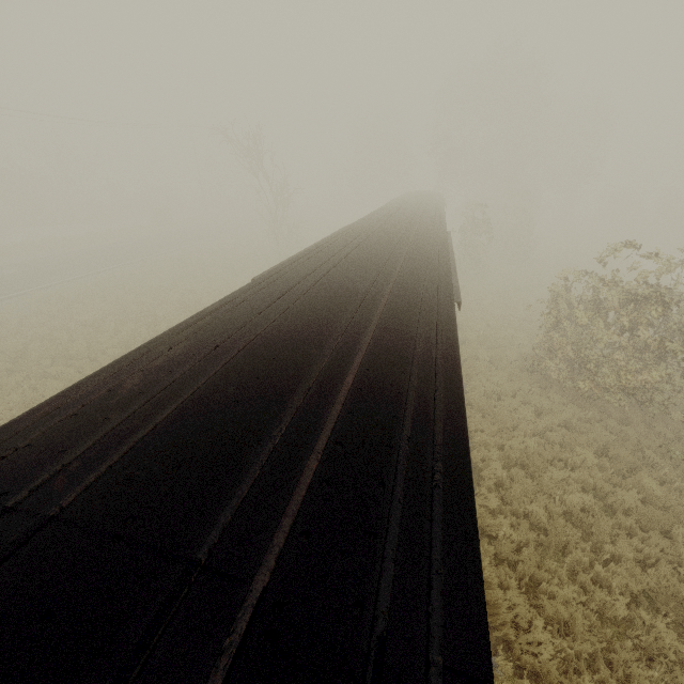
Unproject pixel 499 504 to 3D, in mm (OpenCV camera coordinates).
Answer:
(3666, 3790, 7953)

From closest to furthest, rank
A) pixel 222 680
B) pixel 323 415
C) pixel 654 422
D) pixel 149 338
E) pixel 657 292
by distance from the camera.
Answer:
pixel 222 680 < pixel 323 415 < pixel 657 292 < pixel 654 422 < pixel 149 338

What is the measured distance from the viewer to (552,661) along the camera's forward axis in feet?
17.9

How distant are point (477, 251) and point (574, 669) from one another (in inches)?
963

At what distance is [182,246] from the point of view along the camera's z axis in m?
32.2

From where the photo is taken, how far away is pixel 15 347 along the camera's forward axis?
46.8 feet

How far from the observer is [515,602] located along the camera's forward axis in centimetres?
611

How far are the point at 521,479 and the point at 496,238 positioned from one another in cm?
2589

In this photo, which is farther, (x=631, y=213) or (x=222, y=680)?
(x=631, y=213)

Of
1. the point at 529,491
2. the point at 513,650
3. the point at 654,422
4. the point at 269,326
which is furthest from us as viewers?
the point at 654,422

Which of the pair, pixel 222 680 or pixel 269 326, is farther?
pixel 269 326

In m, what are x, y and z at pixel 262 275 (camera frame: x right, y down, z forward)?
(-1.49, -1.25, 6.39)

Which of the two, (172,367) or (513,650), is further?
(513,650)

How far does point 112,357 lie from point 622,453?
17820 mm

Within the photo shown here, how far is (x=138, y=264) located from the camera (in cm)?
2666

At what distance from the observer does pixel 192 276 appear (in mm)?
23203

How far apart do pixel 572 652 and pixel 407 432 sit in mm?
6398

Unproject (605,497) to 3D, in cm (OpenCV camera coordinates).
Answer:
(676, 399, 878)

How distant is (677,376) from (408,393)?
11.4 meters

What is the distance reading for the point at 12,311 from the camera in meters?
17.8
